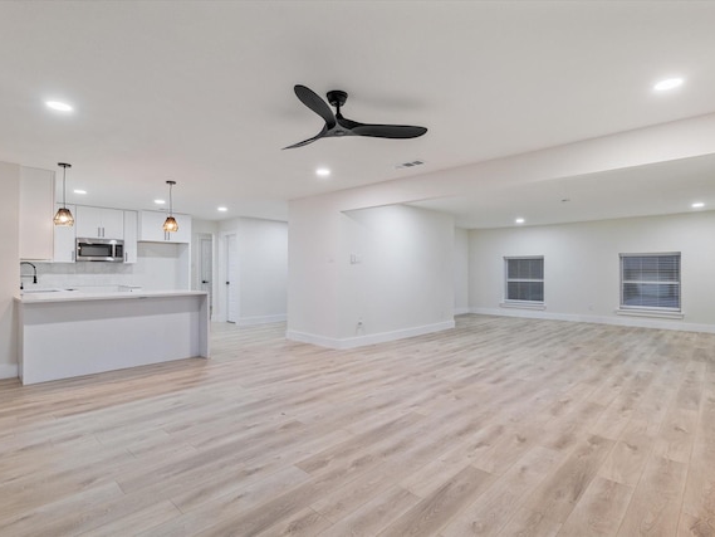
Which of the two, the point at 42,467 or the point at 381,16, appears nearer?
the point at 381,16

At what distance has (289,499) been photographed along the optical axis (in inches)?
83.3

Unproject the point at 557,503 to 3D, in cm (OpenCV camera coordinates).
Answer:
(108, 127, 206)

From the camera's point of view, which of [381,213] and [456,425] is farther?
[381,213]

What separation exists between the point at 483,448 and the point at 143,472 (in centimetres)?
222

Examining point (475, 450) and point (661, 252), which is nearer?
point (475, 450)

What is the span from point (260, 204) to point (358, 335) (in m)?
3.04

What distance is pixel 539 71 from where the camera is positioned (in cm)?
246

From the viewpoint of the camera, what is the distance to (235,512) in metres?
2.01

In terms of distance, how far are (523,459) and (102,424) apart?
3218 mm

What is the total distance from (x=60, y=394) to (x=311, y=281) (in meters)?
3.56

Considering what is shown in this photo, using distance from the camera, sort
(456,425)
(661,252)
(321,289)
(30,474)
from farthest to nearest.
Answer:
(661,252)
(321,289)
(456,425)
(30,474)

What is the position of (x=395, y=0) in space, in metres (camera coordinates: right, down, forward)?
(0.18, -1.27, 1.84)

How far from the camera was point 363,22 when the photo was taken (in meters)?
1.99

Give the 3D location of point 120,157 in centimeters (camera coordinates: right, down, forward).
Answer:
(-264, -123, 437)

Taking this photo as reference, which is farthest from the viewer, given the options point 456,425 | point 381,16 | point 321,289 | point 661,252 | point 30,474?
point 661,252

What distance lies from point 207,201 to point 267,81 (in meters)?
4.91

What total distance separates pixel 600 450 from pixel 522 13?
2778 millimetres

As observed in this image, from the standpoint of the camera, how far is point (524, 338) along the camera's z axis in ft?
22.4

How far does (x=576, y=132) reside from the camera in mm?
3451

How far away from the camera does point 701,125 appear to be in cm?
306

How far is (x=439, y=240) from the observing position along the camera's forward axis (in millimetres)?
7719

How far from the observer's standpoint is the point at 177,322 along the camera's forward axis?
544 centimetres
